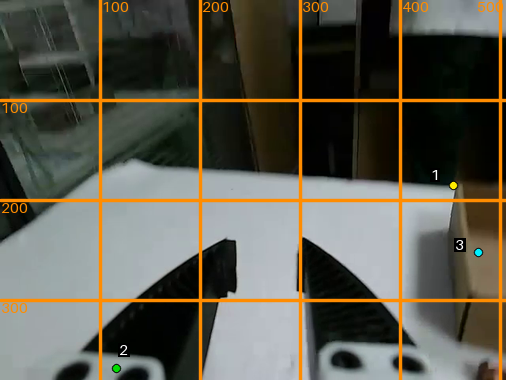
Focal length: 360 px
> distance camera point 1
114.6 cm
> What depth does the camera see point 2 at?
7.0 cm
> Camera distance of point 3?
36.7 cm
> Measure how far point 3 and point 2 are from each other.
39.4 cm
